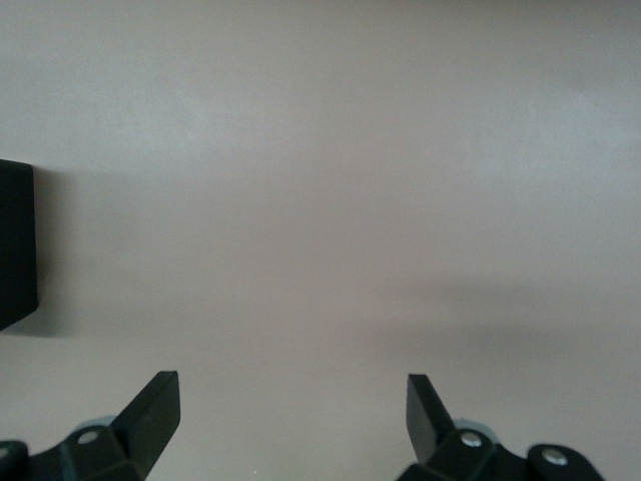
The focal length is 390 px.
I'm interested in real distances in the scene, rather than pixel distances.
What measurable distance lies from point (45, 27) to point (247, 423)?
641 millimetres

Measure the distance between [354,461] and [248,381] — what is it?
21.3 centimetres

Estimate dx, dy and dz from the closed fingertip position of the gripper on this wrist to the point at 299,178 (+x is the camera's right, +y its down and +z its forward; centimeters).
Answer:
(-2.2, -15.0, 39.0)

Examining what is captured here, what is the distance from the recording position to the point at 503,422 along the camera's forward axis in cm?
60.2

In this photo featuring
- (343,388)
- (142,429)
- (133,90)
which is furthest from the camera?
(343,388)

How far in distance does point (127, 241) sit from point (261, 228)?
0.200m

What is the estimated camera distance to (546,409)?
0.599m

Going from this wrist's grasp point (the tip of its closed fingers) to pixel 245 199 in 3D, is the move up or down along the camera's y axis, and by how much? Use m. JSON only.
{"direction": "up", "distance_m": 0.120}

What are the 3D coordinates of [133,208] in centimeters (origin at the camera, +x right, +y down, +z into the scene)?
(-27.5, -4.8, 56.1)

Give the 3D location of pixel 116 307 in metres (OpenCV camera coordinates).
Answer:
(-0.311, 0.098, 0.581)

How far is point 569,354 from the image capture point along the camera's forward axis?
23.09 inches

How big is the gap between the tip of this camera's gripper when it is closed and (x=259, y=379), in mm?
465

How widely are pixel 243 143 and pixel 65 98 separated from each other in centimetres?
25.9

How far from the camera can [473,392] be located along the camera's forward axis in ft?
1.952

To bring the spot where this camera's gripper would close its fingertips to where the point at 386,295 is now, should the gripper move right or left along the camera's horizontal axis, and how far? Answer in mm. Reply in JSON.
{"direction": "right", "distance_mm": 104}

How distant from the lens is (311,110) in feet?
1.772

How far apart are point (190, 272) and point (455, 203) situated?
399 mm

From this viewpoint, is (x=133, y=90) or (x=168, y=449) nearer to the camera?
(x=133, y=90)

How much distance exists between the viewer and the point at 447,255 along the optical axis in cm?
56.7

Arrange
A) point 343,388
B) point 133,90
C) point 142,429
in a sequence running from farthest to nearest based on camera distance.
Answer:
point 343,388 > point 133,90 > point 142,429

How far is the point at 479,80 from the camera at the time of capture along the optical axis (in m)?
0.533

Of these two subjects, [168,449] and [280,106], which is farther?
[168,449]

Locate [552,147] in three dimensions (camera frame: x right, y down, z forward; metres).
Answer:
(0.325, -0.134, 0.545)

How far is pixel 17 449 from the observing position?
5.92 inches

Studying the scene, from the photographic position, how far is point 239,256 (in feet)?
1.867

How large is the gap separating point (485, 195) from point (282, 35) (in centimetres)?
36.1
